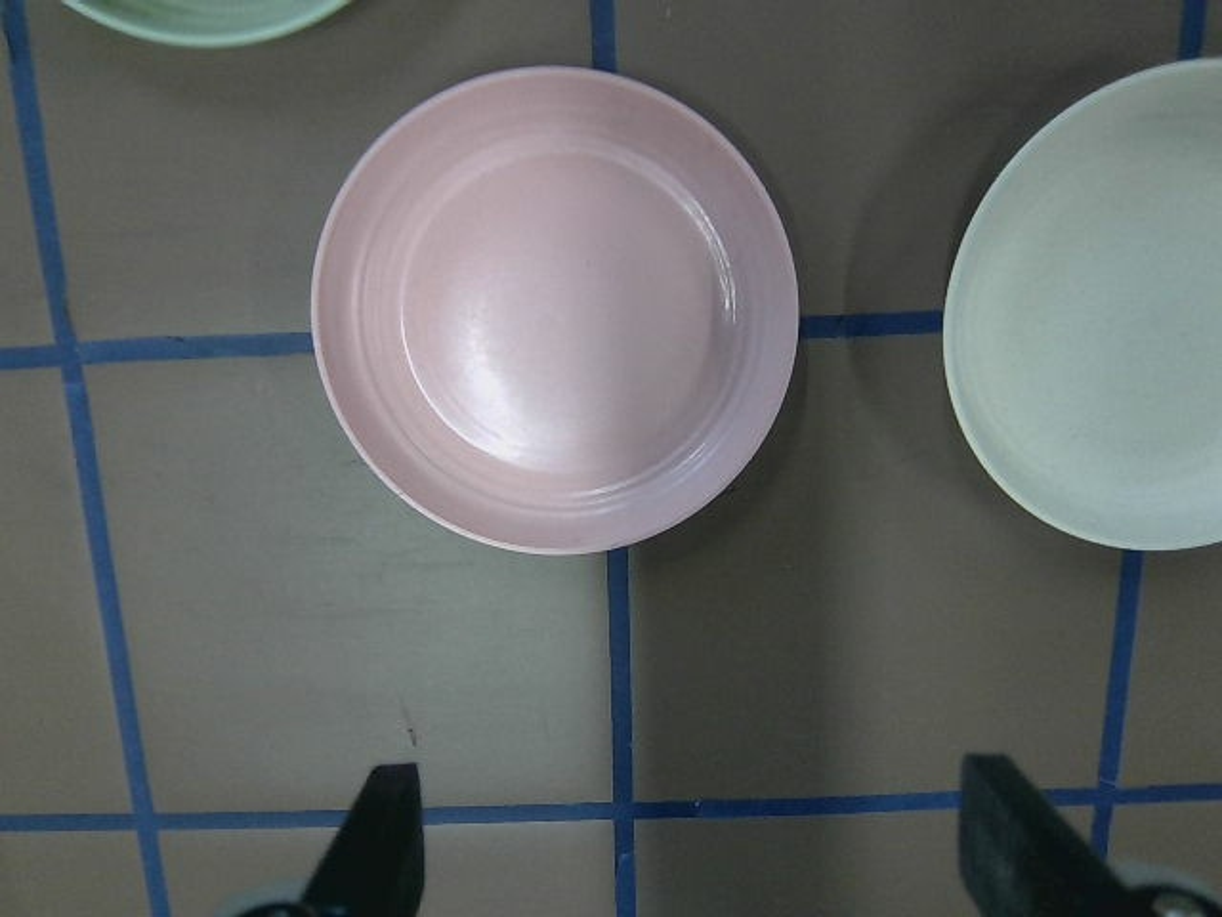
50 cm of clearance, enough for the pink plate? Answer: Yes.
